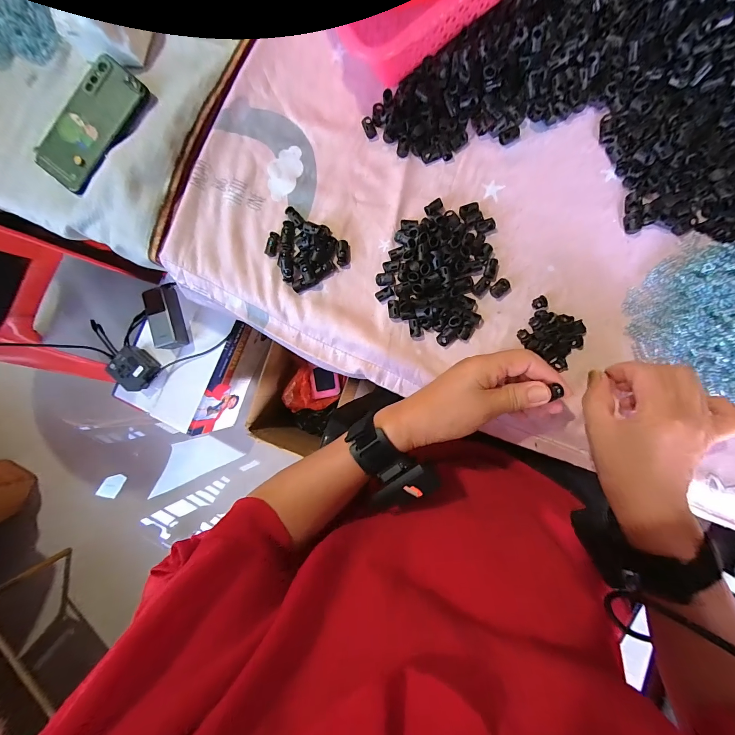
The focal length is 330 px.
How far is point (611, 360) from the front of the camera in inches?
13.21

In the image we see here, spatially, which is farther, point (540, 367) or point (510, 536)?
point (510, 536)

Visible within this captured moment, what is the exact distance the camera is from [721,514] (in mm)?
331

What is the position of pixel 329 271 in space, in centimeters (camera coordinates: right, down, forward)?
(-4.4, -11.3, 38.2)

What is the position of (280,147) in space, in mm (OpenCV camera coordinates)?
(-104, -265, 392)

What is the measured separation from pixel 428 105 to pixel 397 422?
337 millimetres

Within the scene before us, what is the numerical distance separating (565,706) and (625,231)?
1.355 ft

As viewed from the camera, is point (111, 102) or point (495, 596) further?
point (111, 102)

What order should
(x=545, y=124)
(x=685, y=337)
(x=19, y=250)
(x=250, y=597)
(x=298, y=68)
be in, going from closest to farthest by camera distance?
(x=250, y=597)
(x=685, y=337)
(x=545, y=124)
(x=298, y=68)
(x=19, y=250)

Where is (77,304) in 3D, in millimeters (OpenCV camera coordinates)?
(-856, -187, 962)

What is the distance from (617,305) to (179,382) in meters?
0.81

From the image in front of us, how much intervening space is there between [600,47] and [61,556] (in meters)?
1.43

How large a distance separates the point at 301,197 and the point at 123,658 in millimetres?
420

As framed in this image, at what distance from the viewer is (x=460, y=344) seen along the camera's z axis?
0.35m

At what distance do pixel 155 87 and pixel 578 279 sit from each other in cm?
56.3

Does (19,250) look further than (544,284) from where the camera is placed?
Yes

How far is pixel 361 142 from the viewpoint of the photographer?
1.260ft

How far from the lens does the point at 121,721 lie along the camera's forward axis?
0.468ft

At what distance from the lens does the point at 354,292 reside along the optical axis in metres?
0.38

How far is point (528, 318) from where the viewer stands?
0.35 meters

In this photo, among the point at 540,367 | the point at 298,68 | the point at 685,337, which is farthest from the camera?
the point at 298,68

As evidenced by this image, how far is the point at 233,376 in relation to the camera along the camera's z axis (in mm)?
796

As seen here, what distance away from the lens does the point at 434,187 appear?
0.37 metres
